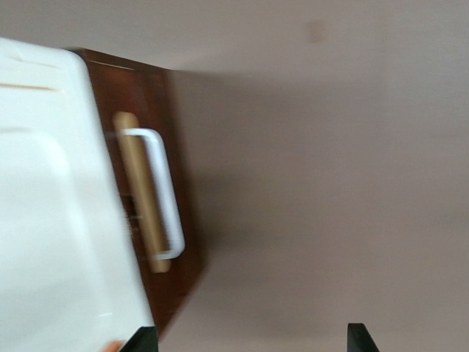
What forward advance puts the fingertips level with the handle located at (166, 192), in mm?
253 millimeters.
Is the gripper more to the left than the handle located at (166, 192) is? Answer yes or no.
No.
Which vertical way does the arm shift, in its camera's picture, to aim straight at the handle located at (166, 192)?
Up.
